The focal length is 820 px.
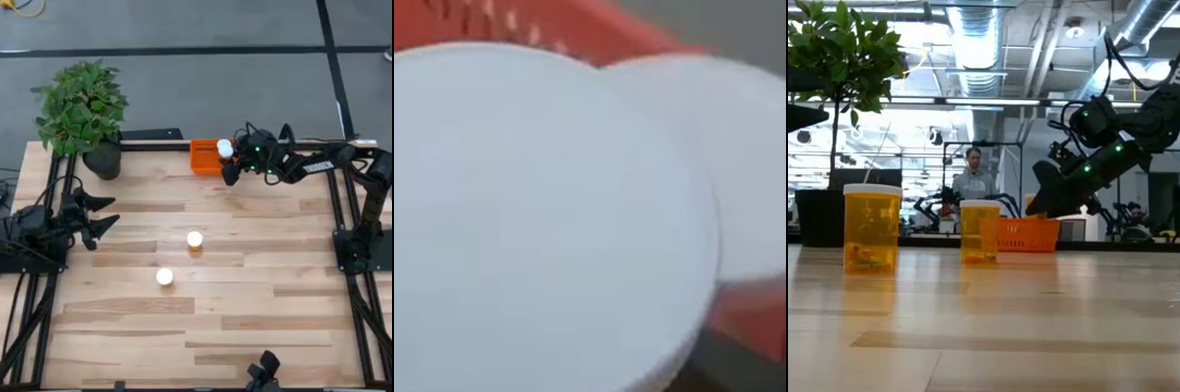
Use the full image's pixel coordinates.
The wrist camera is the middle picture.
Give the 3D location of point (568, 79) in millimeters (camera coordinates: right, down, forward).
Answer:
(-2, -12, 86)

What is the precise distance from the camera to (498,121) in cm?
8.1

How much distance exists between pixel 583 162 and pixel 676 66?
6.0 centimetres

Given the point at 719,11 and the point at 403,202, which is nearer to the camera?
the point at 403,202

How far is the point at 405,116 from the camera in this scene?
3.14 inches

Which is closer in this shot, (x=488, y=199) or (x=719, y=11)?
(x=488, y=199)

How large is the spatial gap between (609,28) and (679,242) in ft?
0.31

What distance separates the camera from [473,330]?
68 mm

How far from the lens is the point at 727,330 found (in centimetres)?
11.8

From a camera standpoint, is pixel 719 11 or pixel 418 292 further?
pixel 719 11

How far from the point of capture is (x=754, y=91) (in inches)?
5.24

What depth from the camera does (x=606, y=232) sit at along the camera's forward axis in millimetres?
76

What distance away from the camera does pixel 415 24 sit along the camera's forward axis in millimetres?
201

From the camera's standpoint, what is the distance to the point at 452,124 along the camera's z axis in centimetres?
8.0

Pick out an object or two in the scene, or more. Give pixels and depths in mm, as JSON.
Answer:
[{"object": "white cap", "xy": [480, 239], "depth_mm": 73}]

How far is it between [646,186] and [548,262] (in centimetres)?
1.3

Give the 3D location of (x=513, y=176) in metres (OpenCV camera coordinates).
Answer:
(-0.007, -0.002, 0.078)
